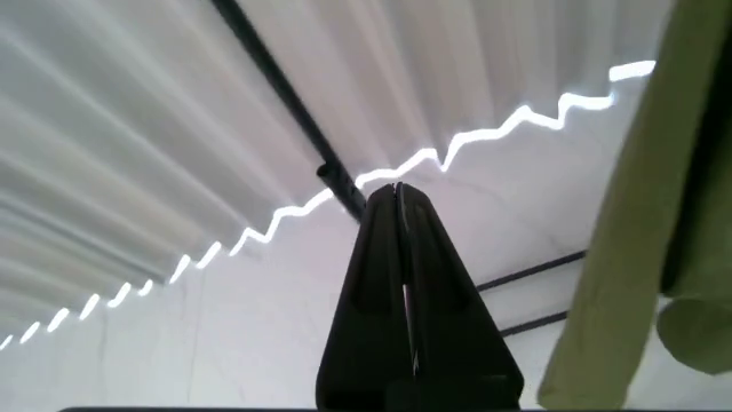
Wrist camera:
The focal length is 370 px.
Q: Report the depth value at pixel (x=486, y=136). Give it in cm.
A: 139.1 centimeters
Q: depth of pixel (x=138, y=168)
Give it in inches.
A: 47.9 inches
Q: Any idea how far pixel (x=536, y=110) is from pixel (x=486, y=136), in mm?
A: 190 millimeters
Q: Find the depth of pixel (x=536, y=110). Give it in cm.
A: 132.5 centimeters
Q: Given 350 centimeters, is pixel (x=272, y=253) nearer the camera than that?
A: yes
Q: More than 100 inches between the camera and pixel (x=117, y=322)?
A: no
